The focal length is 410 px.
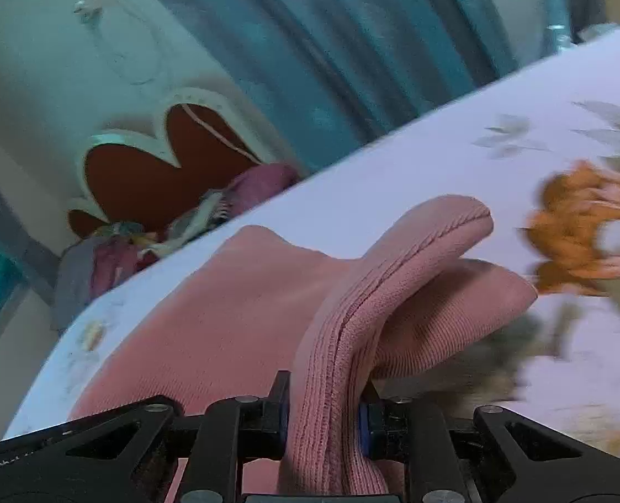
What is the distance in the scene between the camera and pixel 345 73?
1.17m

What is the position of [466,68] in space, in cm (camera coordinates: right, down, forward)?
(43.8, -53.0, 102.7)

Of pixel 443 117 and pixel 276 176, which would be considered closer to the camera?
pixel 443 117

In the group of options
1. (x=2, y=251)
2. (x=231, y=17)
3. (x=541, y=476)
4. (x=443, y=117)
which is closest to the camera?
(x=541, y=476)

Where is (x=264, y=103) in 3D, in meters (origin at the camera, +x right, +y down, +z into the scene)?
(-0.153, -0.493, 1.302)

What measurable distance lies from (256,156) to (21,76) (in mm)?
1309

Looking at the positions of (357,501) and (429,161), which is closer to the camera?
(357,501)

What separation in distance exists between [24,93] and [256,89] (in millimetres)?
1317

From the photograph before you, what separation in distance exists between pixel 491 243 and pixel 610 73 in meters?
0.23

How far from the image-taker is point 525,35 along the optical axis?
960 mm

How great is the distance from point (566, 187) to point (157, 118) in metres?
1.54

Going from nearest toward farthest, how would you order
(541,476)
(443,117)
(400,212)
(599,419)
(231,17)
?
(541,476), (599,419), (400,212), (443,117), (231,17)

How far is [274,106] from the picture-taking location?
1297 mm

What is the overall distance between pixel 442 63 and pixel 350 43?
27.5 centimetres

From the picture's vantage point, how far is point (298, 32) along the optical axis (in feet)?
3.65

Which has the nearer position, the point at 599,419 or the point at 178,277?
the point at 599,419

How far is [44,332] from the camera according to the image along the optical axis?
1.87 metres

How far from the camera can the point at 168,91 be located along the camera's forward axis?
1.43 metres

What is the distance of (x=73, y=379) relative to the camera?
2.117 ft

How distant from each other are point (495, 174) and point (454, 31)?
889 mm

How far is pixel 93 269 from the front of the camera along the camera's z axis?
1603 millimetres

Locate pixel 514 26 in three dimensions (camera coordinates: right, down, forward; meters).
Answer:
(0.582, -0.664, 0.953)

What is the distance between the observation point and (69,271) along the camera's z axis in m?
1.76
